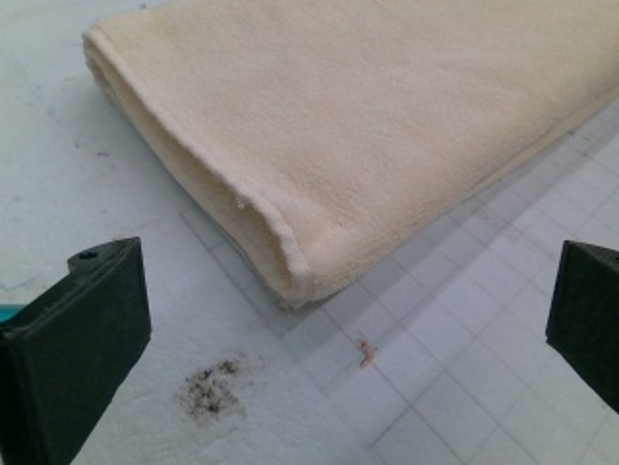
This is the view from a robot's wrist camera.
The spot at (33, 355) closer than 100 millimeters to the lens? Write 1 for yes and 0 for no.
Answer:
1
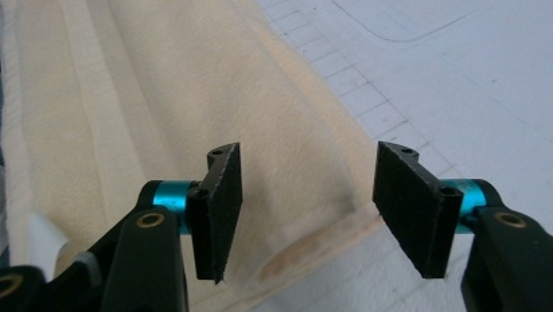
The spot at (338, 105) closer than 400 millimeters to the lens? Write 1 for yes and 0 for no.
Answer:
1
